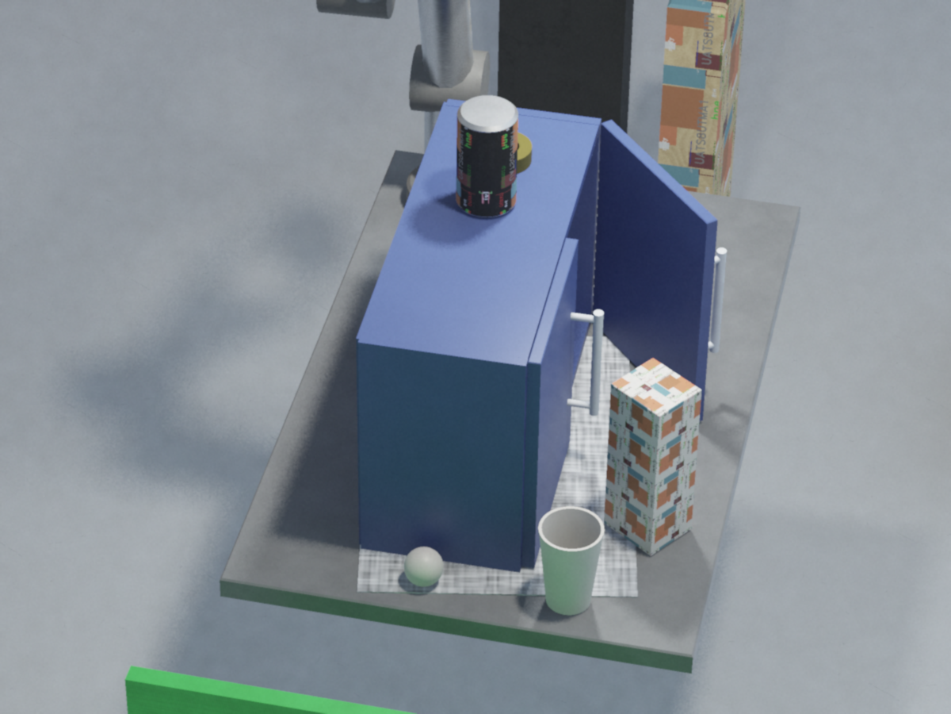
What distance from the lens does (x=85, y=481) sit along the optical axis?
487.0cm

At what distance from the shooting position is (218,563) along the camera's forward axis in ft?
15.53

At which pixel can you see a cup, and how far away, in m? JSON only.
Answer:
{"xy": [570, 557], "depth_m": 3.418}

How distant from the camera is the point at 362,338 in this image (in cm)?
337.9

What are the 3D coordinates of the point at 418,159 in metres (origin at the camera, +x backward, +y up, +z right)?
(-4.120, 0.250, -0.073)

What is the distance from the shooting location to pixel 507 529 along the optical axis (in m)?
3.50

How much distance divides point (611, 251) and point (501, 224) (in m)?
0.27

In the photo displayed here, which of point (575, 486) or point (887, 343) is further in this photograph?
point (887, 343)

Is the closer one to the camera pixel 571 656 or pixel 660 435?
pixel 660 435

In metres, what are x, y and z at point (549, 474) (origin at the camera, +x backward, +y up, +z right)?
(-3.553, -0.129, 0.081)

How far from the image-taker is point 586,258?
3801 mm

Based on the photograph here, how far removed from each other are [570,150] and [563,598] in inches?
20.42

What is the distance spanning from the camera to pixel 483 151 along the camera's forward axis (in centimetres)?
348.0

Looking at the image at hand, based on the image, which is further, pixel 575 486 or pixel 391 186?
pixel 391 186

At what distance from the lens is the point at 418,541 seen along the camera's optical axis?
11.600ft

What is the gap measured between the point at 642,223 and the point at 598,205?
9.6 cm

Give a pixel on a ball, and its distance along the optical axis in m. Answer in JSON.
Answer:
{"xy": [423, 566], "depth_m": 3.487}

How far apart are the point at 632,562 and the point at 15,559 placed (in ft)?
4.78

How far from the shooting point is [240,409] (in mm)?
5000
